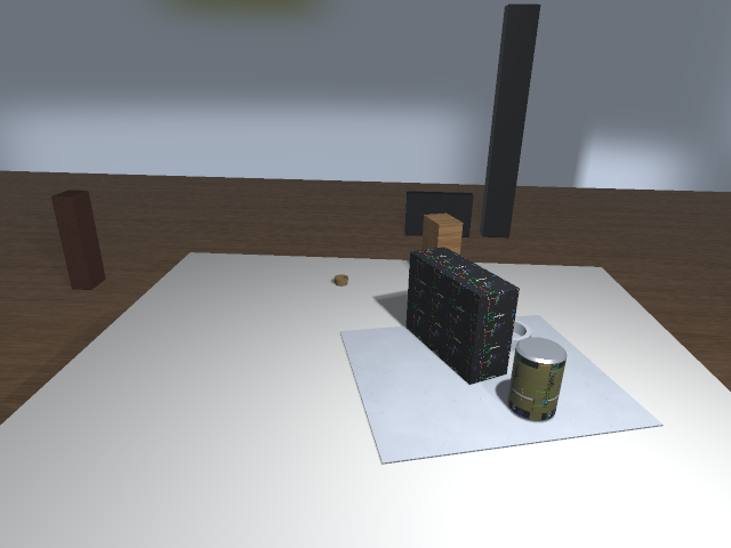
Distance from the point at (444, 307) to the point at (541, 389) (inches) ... 8.6
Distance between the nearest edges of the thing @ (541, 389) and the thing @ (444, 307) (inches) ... 2.1
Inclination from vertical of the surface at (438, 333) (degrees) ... 0
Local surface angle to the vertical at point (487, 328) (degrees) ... 0
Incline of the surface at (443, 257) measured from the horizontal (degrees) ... 0
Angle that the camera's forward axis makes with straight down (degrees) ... 67
